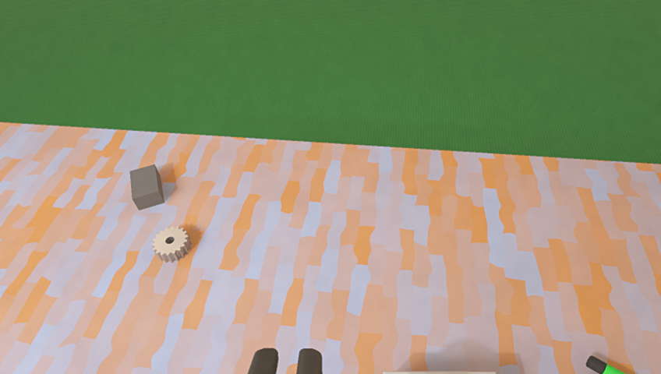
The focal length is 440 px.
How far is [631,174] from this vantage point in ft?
1.841

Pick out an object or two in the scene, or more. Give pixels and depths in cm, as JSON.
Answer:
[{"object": "gear", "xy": [171, 244], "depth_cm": 50.4}, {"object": "block", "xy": [146, 187], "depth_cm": 55.8}]

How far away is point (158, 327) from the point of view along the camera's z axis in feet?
1.493

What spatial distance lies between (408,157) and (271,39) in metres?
1.996

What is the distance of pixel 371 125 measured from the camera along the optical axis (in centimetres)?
187.9

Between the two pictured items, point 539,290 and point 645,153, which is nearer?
point 539,290

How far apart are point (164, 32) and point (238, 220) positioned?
7.613 feet

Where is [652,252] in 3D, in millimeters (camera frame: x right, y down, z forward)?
(352, 72, 484)

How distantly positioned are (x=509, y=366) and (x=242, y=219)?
12.98 inches

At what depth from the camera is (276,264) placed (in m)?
0.498

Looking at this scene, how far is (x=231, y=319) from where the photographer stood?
45.7 cm

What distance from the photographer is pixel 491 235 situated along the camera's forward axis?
0.510m

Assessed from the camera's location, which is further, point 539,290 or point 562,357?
point 539,290

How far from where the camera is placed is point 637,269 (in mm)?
472

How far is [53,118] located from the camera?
6.643 feet

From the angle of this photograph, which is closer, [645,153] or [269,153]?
[269,153]

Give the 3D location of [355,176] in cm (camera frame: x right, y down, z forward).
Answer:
(3.3, -1.4, 58.3)

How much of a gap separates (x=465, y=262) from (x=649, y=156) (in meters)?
1.608
